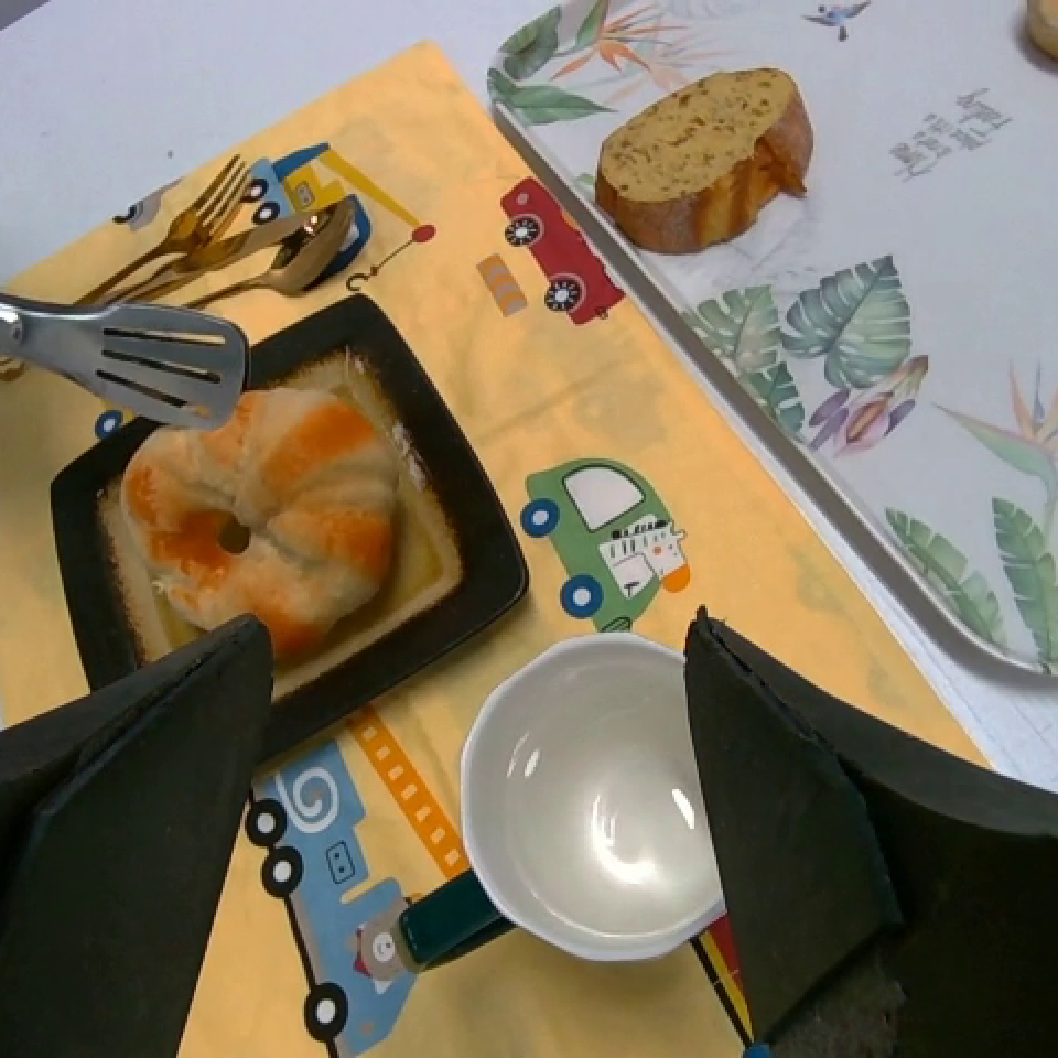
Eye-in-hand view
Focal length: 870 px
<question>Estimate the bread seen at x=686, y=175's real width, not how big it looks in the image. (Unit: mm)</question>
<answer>104</answer>
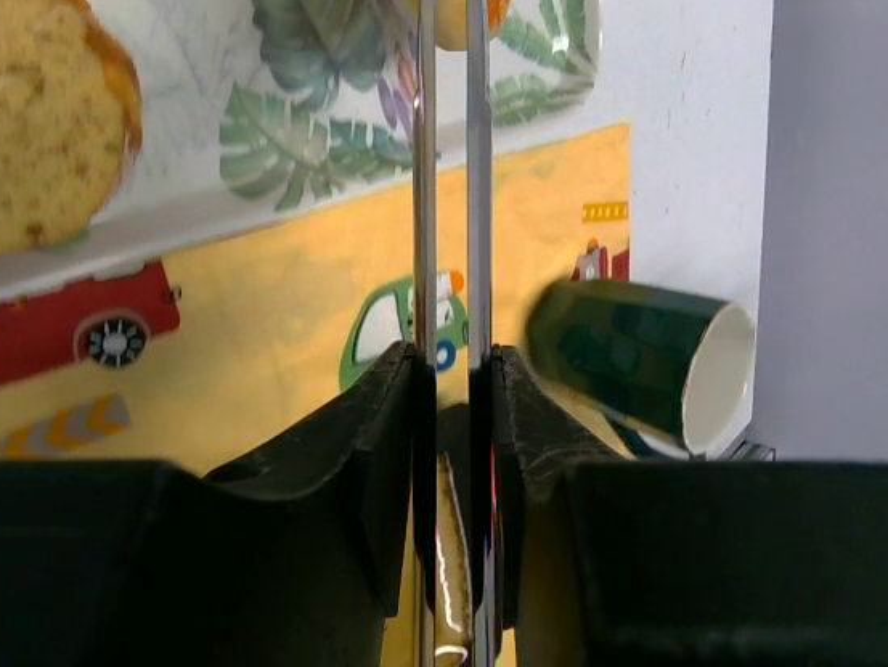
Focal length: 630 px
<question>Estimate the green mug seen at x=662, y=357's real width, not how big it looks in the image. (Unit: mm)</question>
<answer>128</answer>
